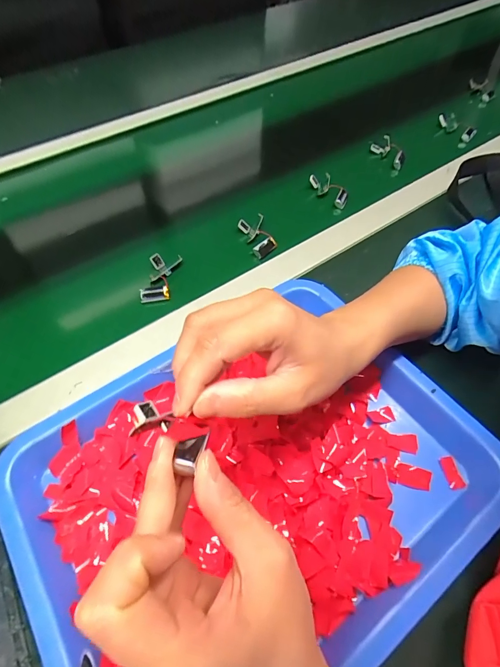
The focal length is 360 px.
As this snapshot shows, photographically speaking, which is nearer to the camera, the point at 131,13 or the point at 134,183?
the point at 131,13

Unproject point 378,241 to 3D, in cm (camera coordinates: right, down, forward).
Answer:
(16.3, -11.6, 45.7)

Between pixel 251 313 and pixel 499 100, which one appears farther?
pixel 499 100

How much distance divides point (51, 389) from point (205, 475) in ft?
0.791

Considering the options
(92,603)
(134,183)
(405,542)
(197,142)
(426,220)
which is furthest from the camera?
(134,183)

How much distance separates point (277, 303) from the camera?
19.4cm

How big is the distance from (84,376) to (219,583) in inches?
9.31

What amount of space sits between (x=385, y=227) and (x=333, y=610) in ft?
1.359

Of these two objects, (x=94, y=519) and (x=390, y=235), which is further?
(x=390, y=235)

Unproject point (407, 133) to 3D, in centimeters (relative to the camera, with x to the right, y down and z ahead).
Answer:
(28.6, -36.5, 65.9)

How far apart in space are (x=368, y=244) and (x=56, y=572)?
17.47 inches

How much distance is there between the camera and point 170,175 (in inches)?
53.88

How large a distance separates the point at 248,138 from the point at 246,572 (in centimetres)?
116.3

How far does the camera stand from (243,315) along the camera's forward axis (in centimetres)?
19.5

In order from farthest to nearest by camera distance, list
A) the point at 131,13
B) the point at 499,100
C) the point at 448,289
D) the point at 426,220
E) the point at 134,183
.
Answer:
1. the point at 134,183
2. the point at 131,13
3. the point at 499,100
4. the point at 426,220
5. the point at 448,289

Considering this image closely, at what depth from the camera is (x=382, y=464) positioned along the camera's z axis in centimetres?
29.9

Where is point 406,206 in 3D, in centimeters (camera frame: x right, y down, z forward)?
(21.8, -17.7, 50.4)

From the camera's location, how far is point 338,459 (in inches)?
11.13

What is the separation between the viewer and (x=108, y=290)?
135.0 centimetres

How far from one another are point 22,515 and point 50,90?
2.772ft

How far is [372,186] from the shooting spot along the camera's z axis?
2.021ft

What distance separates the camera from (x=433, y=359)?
353 millimetres

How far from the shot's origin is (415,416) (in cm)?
32.0
